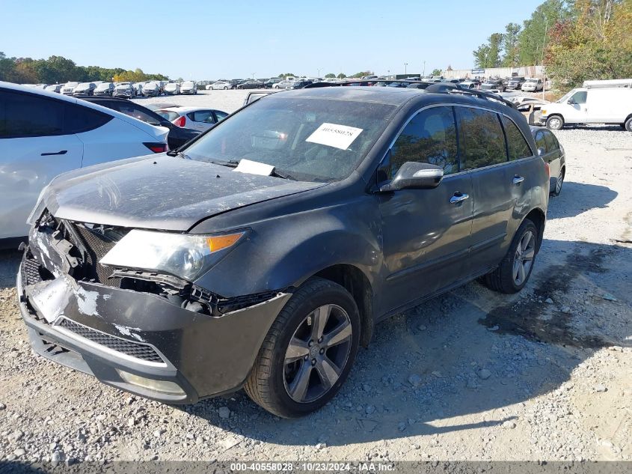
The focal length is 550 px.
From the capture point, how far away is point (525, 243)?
526 cm

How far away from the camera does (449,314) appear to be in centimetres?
468

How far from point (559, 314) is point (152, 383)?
368 centimetres

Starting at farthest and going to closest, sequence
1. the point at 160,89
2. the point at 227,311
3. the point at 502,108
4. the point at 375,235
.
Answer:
the point at 160,89 → the point at 502,108 → the point at 375,235 → the point at 227,311

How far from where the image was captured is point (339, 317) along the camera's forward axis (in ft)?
10.4

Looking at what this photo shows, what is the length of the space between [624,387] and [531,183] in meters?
2.02

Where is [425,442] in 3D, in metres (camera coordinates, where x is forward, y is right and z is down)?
(3.00, 0.60, 1.13)

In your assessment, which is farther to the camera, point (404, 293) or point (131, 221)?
point (404, 293)

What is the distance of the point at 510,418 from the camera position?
326cm

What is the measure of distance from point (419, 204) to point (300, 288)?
3.94ft

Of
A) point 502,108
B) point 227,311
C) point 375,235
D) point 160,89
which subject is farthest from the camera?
point 160,89

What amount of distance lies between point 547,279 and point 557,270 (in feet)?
1.20

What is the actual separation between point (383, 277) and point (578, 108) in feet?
76.7

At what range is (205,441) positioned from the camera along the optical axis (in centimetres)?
288

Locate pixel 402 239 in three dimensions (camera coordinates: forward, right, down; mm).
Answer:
(3520, 560, 19)

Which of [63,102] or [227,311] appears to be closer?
[227,311]

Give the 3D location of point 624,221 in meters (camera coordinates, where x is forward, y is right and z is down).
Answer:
(8.23, 4.65, -0.24)

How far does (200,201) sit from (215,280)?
21.3 inches

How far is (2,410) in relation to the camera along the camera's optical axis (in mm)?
3033

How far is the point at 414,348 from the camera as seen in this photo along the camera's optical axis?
13.3ft

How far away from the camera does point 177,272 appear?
2.52 meters

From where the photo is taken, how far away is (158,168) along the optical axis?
3615 millimetres

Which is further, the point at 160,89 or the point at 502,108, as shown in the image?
the point at 160,89
